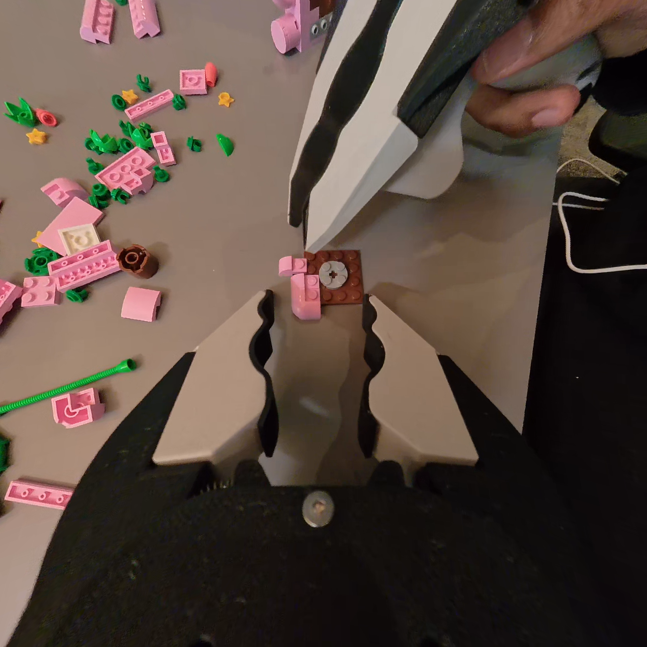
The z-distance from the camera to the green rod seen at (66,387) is 5.3 in.
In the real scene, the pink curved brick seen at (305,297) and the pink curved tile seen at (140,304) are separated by 3.4 in, point to point.
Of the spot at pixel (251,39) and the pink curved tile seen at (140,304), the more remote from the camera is the spot at pixel (251,39).
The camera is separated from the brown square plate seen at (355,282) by 6.0 in.
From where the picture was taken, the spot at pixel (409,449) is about 2.5 in away.
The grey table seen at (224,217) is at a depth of 6.4 in.
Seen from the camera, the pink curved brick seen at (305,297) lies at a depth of 5.8 in.
